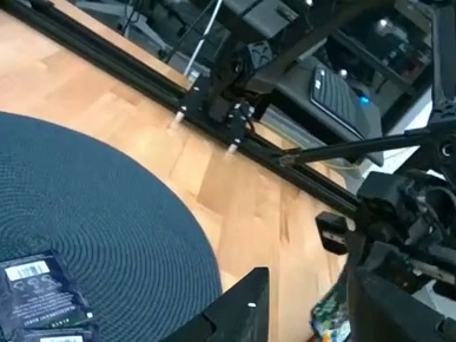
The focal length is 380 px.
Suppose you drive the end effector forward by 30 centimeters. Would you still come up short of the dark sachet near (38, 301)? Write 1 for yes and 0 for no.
0
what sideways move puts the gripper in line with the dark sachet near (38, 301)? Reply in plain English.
Measured sideways from the fingers, the position of the dark sachet near (38, 301) is 19.9 centimeters left.
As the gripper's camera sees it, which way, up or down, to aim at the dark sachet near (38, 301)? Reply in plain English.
As shown by the wrist cam, the gripper reaches the dark sachet near (38, 301) in aim by moving down.
